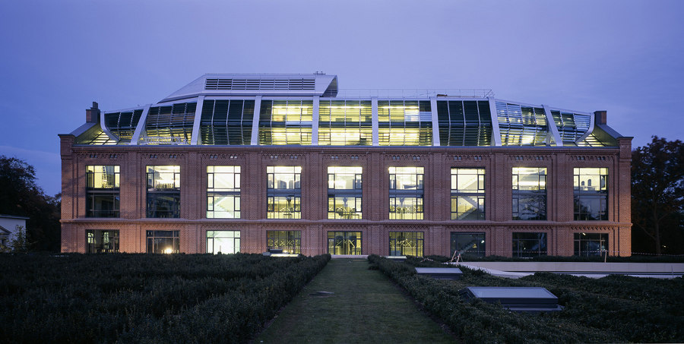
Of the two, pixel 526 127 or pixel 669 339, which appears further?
pixel 526 127

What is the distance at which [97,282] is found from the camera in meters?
16.2

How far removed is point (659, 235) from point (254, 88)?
163ft

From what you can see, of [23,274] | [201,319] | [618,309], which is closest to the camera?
[201,319]

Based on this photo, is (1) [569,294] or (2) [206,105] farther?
(2) [206,105]

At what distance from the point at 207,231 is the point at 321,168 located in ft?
41.4

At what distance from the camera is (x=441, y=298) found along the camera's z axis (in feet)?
43.4

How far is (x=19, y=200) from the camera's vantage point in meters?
56.4

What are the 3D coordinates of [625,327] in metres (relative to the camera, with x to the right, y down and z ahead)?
(6.60, 3.62, 10.31)

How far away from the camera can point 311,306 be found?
14.9 metres

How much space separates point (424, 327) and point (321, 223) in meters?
30.7

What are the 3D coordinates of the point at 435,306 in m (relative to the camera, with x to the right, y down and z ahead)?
(2.72, 3.89, 12.84)

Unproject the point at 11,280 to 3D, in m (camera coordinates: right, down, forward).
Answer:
(-12.07, 3.96, 16.17)

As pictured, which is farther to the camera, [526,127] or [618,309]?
[526,127]

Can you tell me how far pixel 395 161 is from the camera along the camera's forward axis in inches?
1683

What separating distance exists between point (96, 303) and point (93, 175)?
36148 mm

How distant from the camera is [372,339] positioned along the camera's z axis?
427 inches

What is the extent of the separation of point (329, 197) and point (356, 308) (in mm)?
28574

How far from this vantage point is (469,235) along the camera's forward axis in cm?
4247

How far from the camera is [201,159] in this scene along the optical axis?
42.6m

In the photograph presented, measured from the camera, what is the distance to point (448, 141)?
43.8 meters

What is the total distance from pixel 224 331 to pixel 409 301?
871cm

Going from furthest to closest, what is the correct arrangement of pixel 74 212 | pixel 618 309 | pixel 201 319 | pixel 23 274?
pixel 74 212 > pixel 23 274 > pixel 618 309 > pixel 201 319
